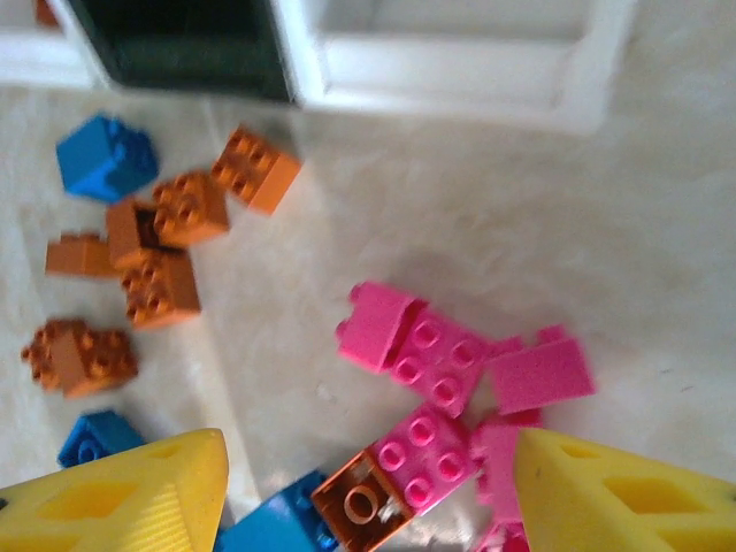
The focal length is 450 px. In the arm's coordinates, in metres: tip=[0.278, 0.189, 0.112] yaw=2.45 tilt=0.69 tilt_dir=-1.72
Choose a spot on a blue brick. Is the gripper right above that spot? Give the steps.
Blue brick: at (288, 522)
Going straight down, the gripper lands at: (456, 399)
Error right in the picture ≈ -0.066 m
Error up in the picture ≈ -0.050 m
Picture right, in the arm's axes = (cos(yaw), sin(yaw)) = (cos(2.45), sin(2.45)) = (-0.770, 0.638)
Picture up, in the arm's axes = (-sin(yaw), cos(yaw)) = (-0.638, -0.770)
Move = error right × picture right + error up × picture up = -0.066 × (-0.770, 0.638) + (-0.050) × (-0.638, -0.770) = (0.083, -0.004) m
Goal = tip + move = (0.278, 0.189) + (0.083, -0.004) = (0.361, 0.185) m
Distance to move = √(0.083² + (-0.004)²) = 0.083 m
Lined up (within 0.02 m)? 0.083 ≥ 0.02, so no
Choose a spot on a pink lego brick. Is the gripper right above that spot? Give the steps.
Pink lego brick: at (422, 453)
Going straight down, the gripper lands at: (456, 399)
Error right in the picture ≈ -0.014 m
Error up in the picture ≈ -0.021 m
Picture right, in the arm's axes = (cos(yaw), sin(yaw)) = (cos(2.45), sin(2.45)) = (-0.770, 0.638)
Picture up, in the arm's axes = (-sin(yaw), cos(yaw)) = (-0.638, -0.770)
Move = error right × picture right + error up × picture up = -0.014 × (-0.770, 0.638) + (-0.021) × (-0.638, -0.770) = (0.024, 0.007) m
Goal = tip + move = (0.278, 0.189) + (0.024, 0.007) = (0.302, 0.196) m
Distance to move = √(0.024² + 0.007²) = 0.025 m
Lined up (within 0.02 m)? 0.025 ≥ 0.02, so no
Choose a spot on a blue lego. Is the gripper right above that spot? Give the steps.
Blue lego: at (108, 161)
Going straight down, the gripper lands at: (456, 399)
Error right in the picture ≈ -0.177 m
Error up in the picture ≈ 0.117 m
Picture right, in the arm's axes = (cos(yaw), sin(yaw)) = (cos(2.45), sin(2.45)) = (-0.770, 0.638)
Picture up, in the arm's axes = (-sin(yaw), cos(yaw)) = (-0.638, -0.770)
Move = error right × picture right + error up × picture up = -0.177 × (-0.770, 0.638) + 0.117 × (-0.638, -0.770) = (0.062, -0.203) m
Goal = tip + move = (0.278, 0.189) + (0.062, -0.203) = (0.340, -0.014) m
Distance to move = √(0.062² + (-0.203)²) = 0.212 m
Lined up (within 0.02 m)? 0.212 ≥ 0.02, so no
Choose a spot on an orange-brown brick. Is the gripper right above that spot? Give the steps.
Orange-brown brick: at (251, 169)
Going straight down, the gripper lands at: (456, 399)
Error right in the picture ≈ -0.095 m
Error up in the picture ≈ 0.103 m
Picture right, in the arm's axes = (cos(yaw), sin(yaw)) = (cos(2.45), sin(2.45)) = (-0.770, 0.638)
Picture up, in the arm's axes = (-sin(yaw), cos(yaw)) = (-0.638, -0.770)
Move = error right × picture right + error up × picture up = -0.095 × (-0.770, 0.638) + 0.103 × (-0.638, -0.770) = (0.007, -0.140) m
Goal = tip + move = (0.278, 0.189) + (0.007, -0.140) = (0.285, 0.049) m
Distance to move = √(0.007² + (-0.140)²) = 0.140 m
Lined up (within 0.02 m)? 0.140 ≥ 0.02, so no
